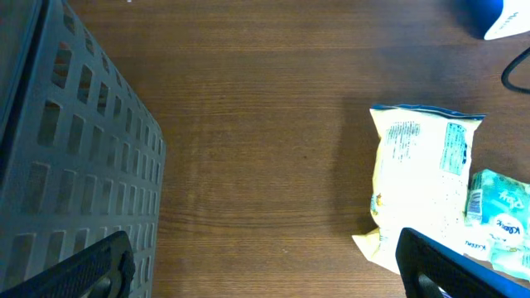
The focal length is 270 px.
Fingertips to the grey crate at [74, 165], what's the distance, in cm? 14.8
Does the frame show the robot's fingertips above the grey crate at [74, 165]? no
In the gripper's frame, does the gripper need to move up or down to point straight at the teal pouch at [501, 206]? down
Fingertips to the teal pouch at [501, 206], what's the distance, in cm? 34.1
